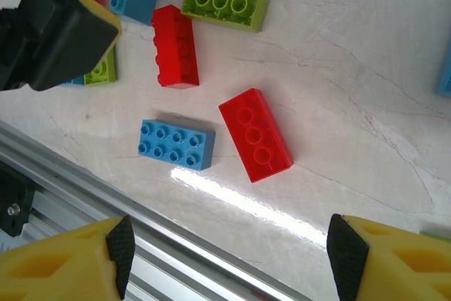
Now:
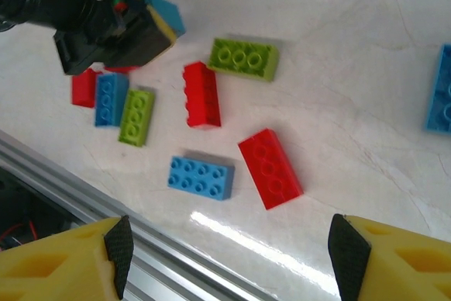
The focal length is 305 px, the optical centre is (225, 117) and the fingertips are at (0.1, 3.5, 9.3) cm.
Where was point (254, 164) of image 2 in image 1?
[238, 129]
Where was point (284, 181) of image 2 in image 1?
[272, 150]
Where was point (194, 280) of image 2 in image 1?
[172, 252]
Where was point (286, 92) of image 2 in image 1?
[276, 45]
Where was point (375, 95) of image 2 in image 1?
[382, 49]
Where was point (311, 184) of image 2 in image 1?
[302, 152]
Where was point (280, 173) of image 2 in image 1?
[268, 141]
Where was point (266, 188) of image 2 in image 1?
[251, 158]
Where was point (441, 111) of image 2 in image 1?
out of view
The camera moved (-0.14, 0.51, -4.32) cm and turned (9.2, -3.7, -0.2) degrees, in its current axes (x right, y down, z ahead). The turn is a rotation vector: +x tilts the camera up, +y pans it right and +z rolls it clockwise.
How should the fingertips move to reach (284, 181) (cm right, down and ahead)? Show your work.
Same point in image 1: (272, 150)
Lens distortion: small
With the camera's turn undone = (272, 150) rotated by (-9.2, 3.7, 0.2) degrees = (294, 202)
Disparity in y = 202 - 181 = 21 px
Pixels from centre = 202 - 117 = 85 px
Depth = (focal length * move down - pixels from centre * move ahead) / disparity = (305 * 0.51 - 85 * (-4.32)) / 21 = (155.55 - (-367.2)) / 21 = 522.75 / 21 = 24.9 cm
Right of the camera = (x - centre x) * depth / focal length = (284 - 225) * 24.9 / 305 = 4.8 cm
Down from the camera = (y - centre y) * depth / focal length = (181 - 117) * 24.9 / 305 = 5.2 cm
From the fingertips = (right, down, depth) - fingertips = (4.8, 5.2, 24.9) - (0.1, 3.5, 9.3) = (4.7, 1.7, 15.6) cm
Would the fingertips close on that exact spot? no
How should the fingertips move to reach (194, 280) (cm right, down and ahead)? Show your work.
Same point in image 1: (172, 252)
Lens distortion: small
With the camera's turn undone = (172, 252) rotated by (-9.2, 3.7, 0.2) degrees = (188, 314)
Disparity in y = 314 - 280 = 34 px
Pixels from centre = 314 - 117 = 197 px
Depth = (focal length * move down - pixels from centre * move ahead) / disparity = (305 * 0.51 - 197 * (-4.32)) / 34 = (155.55 - (-851.04)) / 34 = 1006.59 / 34 = 29.6 cm
Right of the camera = (x - centre x) * depth / focal length = (194 - 225) * 29.6 / 305 = -3.0 cm
Down from the camera = (y - centre y) * depth / focal length = (280 - 117) * 29.6 / 305 = 15.8 cm
From the fingertips = (right, down, depth) - fingertips = (-3.0, 15.8, 29.6) - (0.1, 3.5, 9.3) = (-3.1, 12.3, 20.3) cm
Would the fingertips close on that exact spot? no
